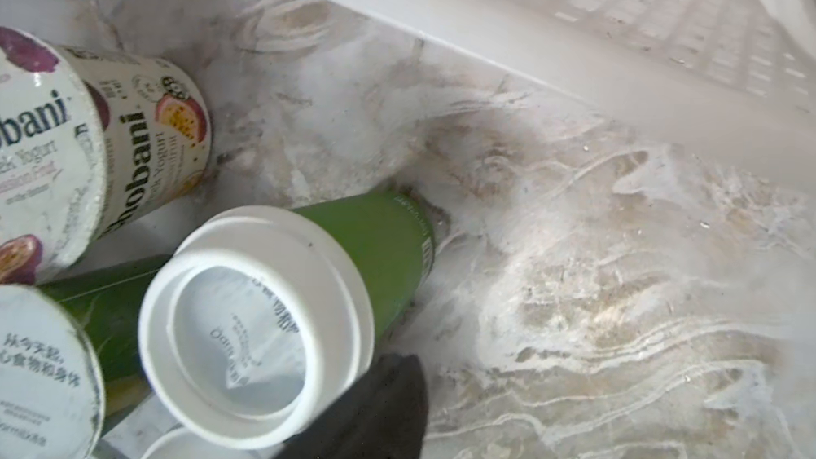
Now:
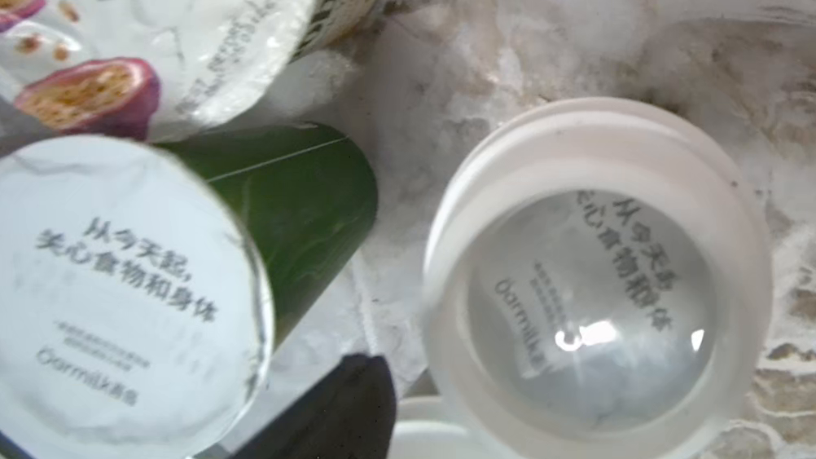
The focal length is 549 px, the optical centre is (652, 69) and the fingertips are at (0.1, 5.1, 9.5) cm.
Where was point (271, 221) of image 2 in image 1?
[110, 318]
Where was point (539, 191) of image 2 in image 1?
[189, 275]
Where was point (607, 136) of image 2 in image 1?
[226, 232]
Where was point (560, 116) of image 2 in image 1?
[216, 222]
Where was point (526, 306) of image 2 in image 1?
[232, 343]
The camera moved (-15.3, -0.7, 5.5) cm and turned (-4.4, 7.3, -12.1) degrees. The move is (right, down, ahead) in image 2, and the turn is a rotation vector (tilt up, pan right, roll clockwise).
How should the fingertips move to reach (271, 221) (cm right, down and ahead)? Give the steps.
Match in image 1: (110, 318)
Lens distortion: small
Without the rotation = (110, 318) rotated by (4.4, -7.3, 12.1) degrees = (-75, 163)
Parallax in x = -75 - 271 = -346 px
Pixels from centre = -75 - 652 = -727 px
Depth = (focal length × move right - pixels from centre × move ahead) / parallax = (549 × (-15.3) - (-727) × 5.5) / (-346) = (-8399.7 - (-3998.5)) / (-346) = -4401.2 / (-346) = 12.7 cm
Right of the camera ≈ -8.8 cm
Down from the camera ≈ 3.3 cm
Offset = (right, down, depth) - fingertips = (-8.8, 3.3, 12.7) - (0.1, 5.1, 9.5) = (-8.9, -1.8, 3.2) cm
Would closing now pinch that exact spot? no
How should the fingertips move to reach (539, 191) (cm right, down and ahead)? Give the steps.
Match in image 1: (189, 275)
Lens distortion: small
Without the rotation = (189, 275) rotated by (4.4, -7.3, 12.1) degrees = (32, 133)
Parallax in x = 32 - 539 = -507 px
Pixels from centre = 32 - 652 = -620 px
Depth = (focal length × move right - pixels from centre × move ahead) / parallax = (549 × (-15.3) - (-620) × 5.5) / (-507) = (-8399.7 - (-3410)) / (-507) = -4989.7 / (-507) = 9.8 cm
Right of the camera ≈ -2.0 cm
Down from the camera ≈ 2.0 cm
Offset = (right, down, depth) - fingertips = (-2.0, 2.0, 9.8) - (0.1, 5.1, 9.5) = (-2.1, -3.1, 0.3) cm
Would closing now pinch that exact spot? no
